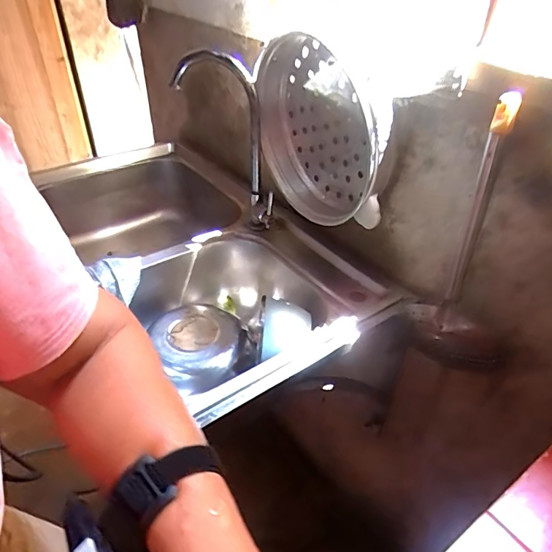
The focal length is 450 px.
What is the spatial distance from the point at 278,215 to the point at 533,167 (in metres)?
0.467

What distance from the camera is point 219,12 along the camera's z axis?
84.3cm

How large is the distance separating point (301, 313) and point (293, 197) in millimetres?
206

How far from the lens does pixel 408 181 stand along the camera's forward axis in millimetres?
649

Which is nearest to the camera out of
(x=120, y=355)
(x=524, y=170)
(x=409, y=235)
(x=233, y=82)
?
(x=120, y=355)

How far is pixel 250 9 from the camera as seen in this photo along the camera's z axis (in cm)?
78.4

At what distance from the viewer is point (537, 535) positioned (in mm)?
405

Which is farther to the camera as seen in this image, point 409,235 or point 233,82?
point 233,82

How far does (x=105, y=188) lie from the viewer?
1.137 meters

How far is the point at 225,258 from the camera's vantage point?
860mm

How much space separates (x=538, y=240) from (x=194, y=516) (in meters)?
0.458

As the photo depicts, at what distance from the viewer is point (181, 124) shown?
110.6cm

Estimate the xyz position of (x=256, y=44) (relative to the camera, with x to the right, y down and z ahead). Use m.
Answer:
(-0.034, -0.406, 0.789)

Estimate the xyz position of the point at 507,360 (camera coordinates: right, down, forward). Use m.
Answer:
(0.312, 0.114, 0.608)

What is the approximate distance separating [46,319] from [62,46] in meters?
1.784

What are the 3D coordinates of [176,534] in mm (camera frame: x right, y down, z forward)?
(-58, 150, 262)

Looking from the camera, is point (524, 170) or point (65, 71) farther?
point (65, 71)

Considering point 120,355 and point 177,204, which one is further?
point 177,204

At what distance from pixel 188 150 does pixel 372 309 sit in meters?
0.697

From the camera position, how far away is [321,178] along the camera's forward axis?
2.554 feet

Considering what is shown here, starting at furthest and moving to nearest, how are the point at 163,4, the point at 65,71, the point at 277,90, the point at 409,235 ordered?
1. the point at 65,71
2. the point at 163,4
3. the point at 277,90
4. the point at 409,235

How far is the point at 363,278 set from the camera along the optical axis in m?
0.737

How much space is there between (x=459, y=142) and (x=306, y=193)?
11.02 inches
